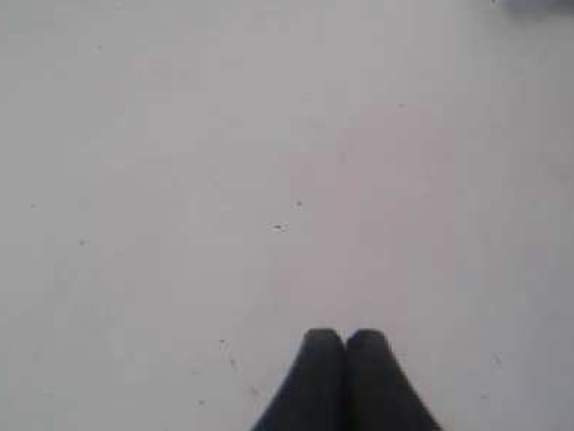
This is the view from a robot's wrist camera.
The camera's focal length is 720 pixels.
point (x=172, y=119) distance from lens - 17.5 inches
point (x=181, y=328) distance from lens - 12.7 inches
point (x=505, y=241) distance from lens - 12.0 inches
point (x=2, y=230) distance from lens - 16.4 inches
point (x=245, y=392) distance from lens - 11.4 inches
point (x=94, y=36) distance from lens - 21.4 inches
point (x=172, y=119) distance from point (x=9, y=311) - 5.7 inches
